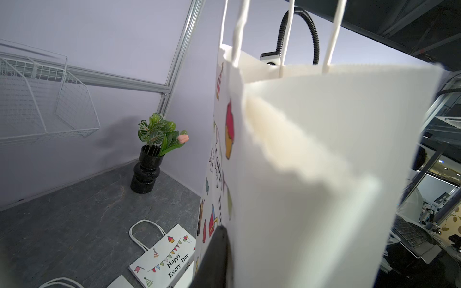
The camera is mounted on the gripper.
**Question:** How far does the black vase extend at its longest?
**Answer:** 19.3 centimeters

**Question:** Which one is more in the foreground, the black vase or the bag at x=159, y=268?
**Answer:** the bag

**Question:** Distance of the plant at x=157, y=133 from the lens?
**Answer:** 65.8 centimeters

